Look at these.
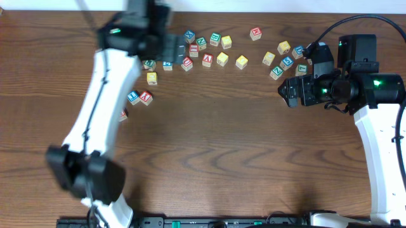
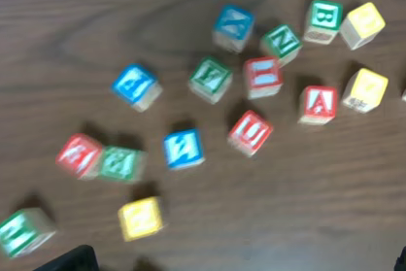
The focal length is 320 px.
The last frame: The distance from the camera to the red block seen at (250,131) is 11.7 inches.
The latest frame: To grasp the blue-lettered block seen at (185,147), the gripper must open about 1.3 inches.
